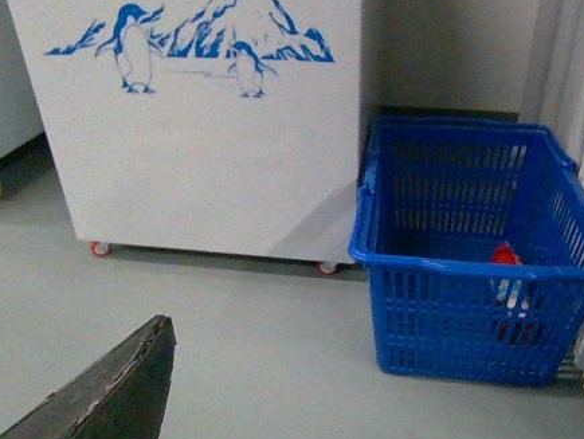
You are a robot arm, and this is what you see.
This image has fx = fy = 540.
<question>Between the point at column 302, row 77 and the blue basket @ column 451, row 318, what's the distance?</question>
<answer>Around 40.2cm, point to point.</answer>
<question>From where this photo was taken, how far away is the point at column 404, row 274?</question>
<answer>Its depth is about 67.8cm.</answer>
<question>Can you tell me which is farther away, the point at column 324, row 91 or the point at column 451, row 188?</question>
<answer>The point at column 451, row 188 is the farther one.</answer>
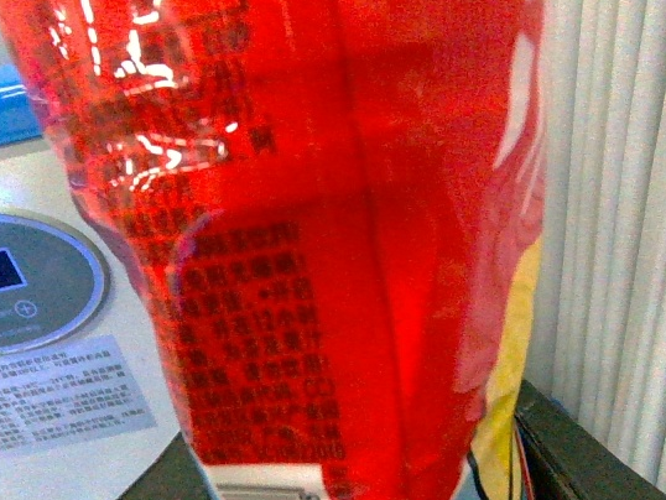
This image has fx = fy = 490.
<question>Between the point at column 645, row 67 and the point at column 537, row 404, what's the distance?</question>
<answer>Around 41.4cm, point to point.</answer>
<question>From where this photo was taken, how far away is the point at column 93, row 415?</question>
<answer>Its depth is about 27.2cm.</answer>
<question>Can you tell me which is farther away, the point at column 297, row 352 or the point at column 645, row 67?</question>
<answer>The point at column 645, row 67 is the farther one.</answer>
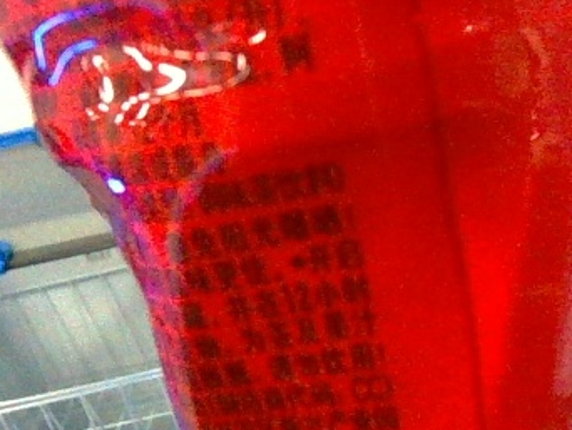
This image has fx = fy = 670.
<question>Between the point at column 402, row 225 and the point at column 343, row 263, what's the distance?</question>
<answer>Around 0.6cm, point to point.</answer>
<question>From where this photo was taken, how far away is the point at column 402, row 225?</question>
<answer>Its depth is about 5.6cm.</answer>
